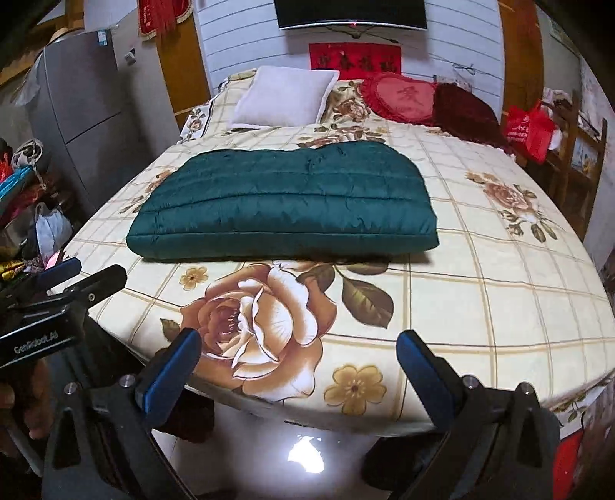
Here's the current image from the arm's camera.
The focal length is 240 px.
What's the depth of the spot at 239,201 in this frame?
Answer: 10.7 in
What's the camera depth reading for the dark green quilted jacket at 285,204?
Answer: 10.3 in
